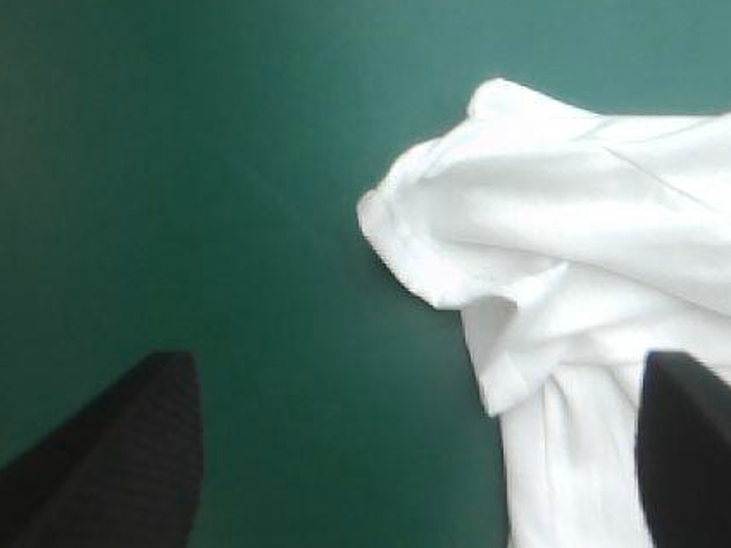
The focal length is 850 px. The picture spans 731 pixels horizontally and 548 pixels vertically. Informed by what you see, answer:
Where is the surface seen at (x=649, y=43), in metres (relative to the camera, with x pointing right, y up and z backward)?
(0.127, 0.103, -0.367)

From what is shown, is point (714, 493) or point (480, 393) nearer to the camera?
point (714, 493)

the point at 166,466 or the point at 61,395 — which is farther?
the point at 61,395

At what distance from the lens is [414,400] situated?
0.363m

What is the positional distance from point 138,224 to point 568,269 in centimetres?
18.9

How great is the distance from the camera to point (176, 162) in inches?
15.18

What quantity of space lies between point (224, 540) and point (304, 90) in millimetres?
193

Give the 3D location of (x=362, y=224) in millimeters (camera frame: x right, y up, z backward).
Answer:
(-1, 21, -371)

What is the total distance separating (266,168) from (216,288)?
57 mm

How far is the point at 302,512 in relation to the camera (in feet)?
1.192

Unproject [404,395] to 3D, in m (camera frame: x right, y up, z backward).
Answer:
(0.016, -0.051, -0.364)

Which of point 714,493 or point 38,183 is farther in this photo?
point 38,183

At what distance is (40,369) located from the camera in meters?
0.381

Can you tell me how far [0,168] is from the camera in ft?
1.288

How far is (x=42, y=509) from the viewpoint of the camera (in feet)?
0.270

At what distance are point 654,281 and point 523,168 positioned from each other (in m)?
0.074

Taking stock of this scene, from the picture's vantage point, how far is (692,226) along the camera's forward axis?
35.7 cm

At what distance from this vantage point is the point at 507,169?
37.0 centimetres

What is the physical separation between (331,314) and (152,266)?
0.082 m

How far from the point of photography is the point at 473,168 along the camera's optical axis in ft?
1.217

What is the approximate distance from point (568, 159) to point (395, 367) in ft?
0.385
